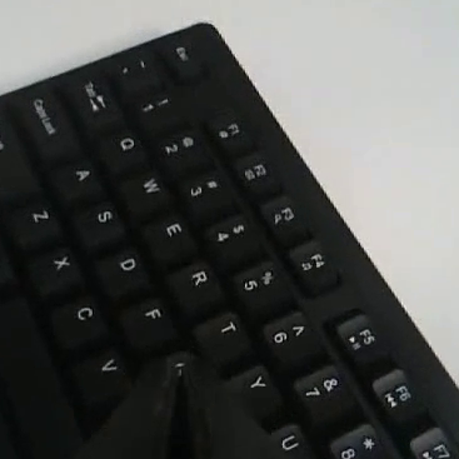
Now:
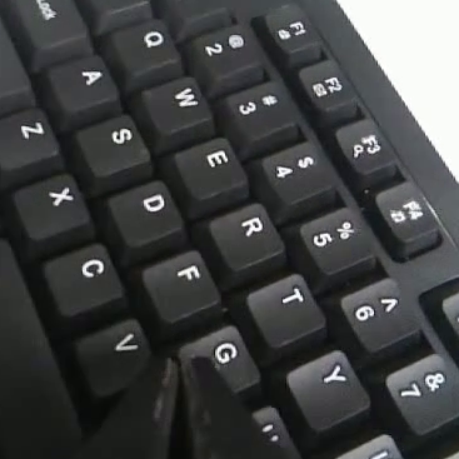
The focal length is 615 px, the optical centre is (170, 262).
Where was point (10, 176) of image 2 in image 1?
[25, 251]
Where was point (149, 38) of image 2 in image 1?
[124, 143]
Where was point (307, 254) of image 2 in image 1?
[239, 296]
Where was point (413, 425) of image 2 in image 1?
[313, 416]
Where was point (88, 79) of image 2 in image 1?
[80, 176]
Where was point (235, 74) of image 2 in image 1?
[187, 166]
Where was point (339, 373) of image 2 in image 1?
[261, 381]
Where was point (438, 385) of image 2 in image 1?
[332, 387]
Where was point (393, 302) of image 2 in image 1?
[301, 328]
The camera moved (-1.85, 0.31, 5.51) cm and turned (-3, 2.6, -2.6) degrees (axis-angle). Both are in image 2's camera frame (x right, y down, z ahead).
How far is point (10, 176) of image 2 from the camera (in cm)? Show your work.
Match in image 1: (25, 251)
Lens distortion: small
Without the rotation = (25, 251) rotated by (3, -2.6, 2.6) degrees = (-4, 211)
Shift in y = 211 - 176 = 35 px
Pixels from centre = 211 - 262 = -51 px
Depth = (focal length * move down - pixels from centre * move ahead) / shift = (615 * 0.31 - (-51) * 5.51) / 35 = (190.65 - (-281.01)) / 35 = 471.66 / 35 = 13.5 cm
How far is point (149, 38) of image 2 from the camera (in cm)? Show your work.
Match in image 1: (124, 143)
Lens distortion: small
Without the rotation = (124, 143) rotated by (3, -2.6, 2.6) degrees = (101, 106)
Shift in y = 106 - 38 = 68 px
Pixels from centre = 106 - 262 = -156 px
Depth = (focal length * move down - pixels from centre * move ahead) / shift = (615 * 0.31 - (-156) * 5.51) / 68 = (190.65 - (-859.56)) / 68 = 1050.21 / 68 = 15.4 cm
